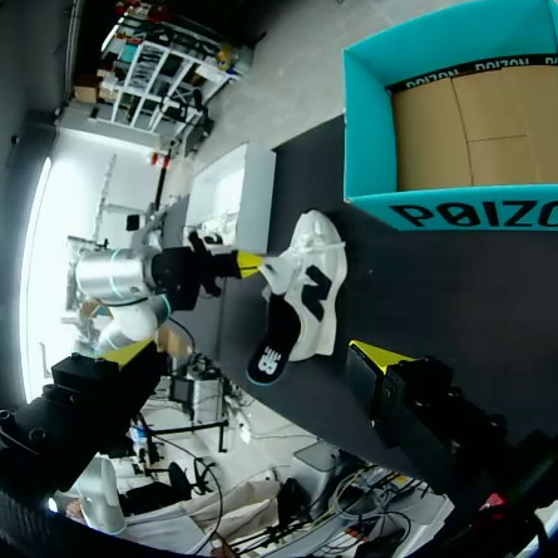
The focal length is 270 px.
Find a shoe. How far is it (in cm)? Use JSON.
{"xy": [306, 276], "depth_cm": 45.0}
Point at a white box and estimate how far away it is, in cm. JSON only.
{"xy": [231, 193], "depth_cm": 89.3}
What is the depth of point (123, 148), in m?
4.523
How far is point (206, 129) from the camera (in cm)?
345.3
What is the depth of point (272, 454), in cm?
151.1
